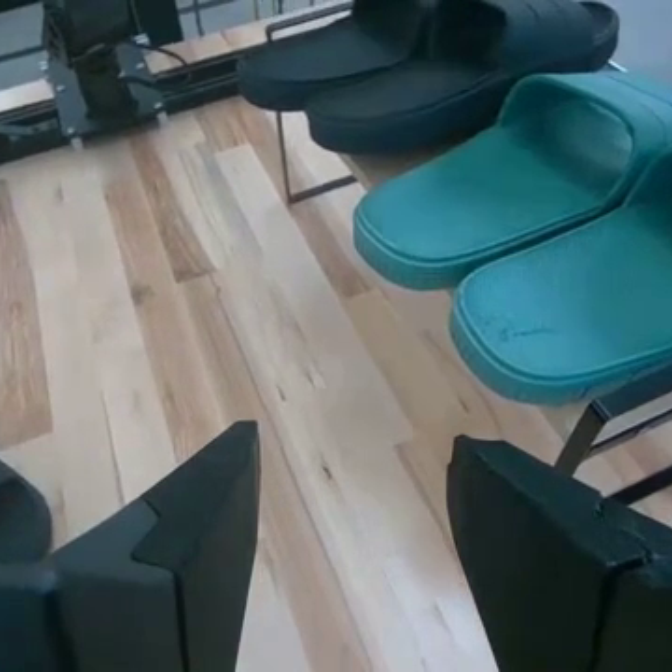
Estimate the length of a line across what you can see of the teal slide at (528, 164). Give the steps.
Physical size ≈ 20.3 cm
Edge pixels: (360, 255), (671, 88)
Size in the image = sqrt((671 - 360)^2 + (255 - 88)^2) = 353 px
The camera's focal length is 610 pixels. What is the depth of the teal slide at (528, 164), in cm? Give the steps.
Depth = focal length * physical size / size in the image = 610 * 20.3 / 353 = 35.1 cm
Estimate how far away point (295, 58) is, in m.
0.47
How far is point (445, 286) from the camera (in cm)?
33.7
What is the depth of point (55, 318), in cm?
56.6
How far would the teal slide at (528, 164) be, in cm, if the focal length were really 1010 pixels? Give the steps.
Depth = focal length * physical size / size in the image = 1010 * 20.3 / 353 = 58.1 cm
